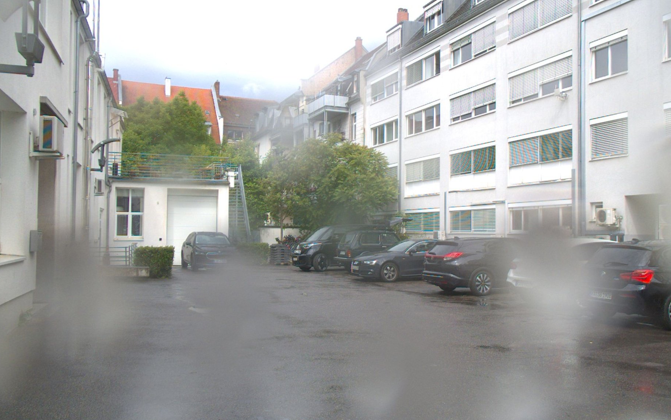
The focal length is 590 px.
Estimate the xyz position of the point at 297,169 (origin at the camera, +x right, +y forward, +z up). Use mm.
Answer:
(-2423, 37465, 2403)

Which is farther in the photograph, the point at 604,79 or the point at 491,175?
the point at 491,175

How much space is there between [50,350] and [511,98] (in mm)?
26040

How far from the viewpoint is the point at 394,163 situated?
40440mm

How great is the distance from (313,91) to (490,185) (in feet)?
98.9

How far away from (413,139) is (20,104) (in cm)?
3100

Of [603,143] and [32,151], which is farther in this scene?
[603,143]

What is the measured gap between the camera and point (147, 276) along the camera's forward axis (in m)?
17.8

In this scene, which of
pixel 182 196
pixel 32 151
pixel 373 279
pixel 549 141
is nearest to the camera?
pixel 32 151

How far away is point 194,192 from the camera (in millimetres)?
29973

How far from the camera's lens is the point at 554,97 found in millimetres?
26437

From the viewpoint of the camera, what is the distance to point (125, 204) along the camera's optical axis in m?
33.9

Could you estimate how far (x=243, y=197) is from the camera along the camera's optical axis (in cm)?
4111

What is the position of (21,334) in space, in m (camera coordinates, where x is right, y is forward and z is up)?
(-4.43, 8.45, -1.67)

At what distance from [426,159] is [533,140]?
9.86 m

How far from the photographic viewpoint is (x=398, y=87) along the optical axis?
3994 cm

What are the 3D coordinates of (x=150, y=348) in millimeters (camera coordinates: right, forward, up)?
(-2399, 7741, -1705)

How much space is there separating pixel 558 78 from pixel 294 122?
109ft

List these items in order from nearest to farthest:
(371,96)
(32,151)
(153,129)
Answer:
(32,151)
(371,96)
(153,129)

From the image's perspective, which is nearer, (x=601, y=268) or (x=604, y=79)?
(x=601, y=268)

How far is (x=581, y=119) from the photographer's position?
24806 millimetres

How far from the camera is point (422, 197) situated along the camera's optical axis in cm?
3698

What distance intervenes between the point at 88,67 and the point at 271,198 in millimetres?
17377
